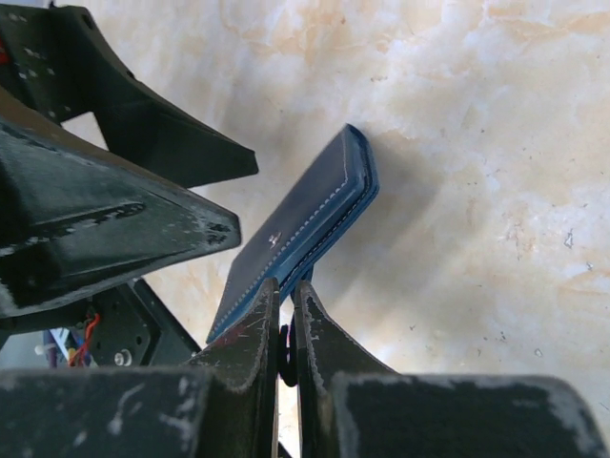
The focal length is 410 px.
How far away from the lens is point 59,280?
0.147 m

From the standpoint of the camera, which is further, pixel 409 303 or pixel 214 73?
pixel 214 73

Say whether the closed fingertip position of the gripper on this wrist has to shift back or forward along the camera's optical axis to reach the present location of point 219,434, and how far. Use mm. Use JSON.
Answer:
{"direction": "back", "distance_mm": 110}

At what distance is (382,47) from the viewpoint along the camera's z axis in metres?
0.206

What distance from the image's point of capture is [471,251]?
0.180 metres

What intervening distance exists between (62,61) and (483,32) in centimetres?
19.7

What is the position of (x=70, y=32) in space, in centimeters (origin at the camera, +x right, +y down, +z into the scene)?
(-11.4, -9.5, 19.7)

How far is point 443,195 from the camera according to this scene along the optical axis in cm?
18.8

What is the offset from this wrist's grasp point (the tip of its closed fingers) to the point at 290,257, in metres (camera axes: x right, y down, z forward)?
(-0.001, -0.011, 0.011)

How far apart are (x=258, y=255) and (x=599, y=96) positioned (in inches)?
5.93

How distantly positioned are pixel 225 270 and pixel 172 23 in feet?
0.620

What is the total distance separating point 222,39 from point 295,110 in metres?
0.084

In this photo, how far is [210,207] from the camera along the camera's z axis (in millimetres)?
143

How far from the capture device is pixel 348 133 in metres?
0.193

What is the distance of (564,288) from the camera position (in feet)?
0.525

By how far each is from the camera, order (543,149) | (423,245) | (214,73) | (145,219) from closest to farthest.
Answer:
(145,219) < (543,149) < (423,245) < (214,73)

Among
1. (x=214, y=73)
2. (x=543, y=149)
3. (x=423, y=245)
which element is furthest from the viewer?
(x=214, y=73)

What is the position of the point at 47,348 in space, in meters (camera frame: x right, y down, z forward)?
(-0.249, 0.116, 0.392)

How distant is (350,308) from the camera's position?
0.701 ft

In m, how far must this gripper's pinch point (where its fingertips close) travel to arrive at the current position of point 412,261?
0.073

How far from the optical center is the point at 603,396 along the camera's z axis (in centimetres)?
15.2

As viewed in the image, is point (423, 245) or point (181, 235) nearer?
point (181, 235)

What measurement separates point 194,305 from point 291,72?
0.164 meters

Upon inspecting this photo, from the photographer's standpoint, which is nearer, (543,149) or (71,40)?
(543,149)

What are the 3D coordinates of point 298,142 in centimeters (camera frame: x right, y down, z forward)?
(-0.4, -4.9, 23.5)

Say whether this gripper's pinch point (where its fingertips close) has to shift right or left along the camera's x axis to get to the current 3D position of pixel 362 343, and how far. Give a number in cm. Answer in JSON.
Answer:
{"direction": "right", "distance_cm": 3.4}

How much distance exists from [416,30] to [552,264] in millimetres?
123
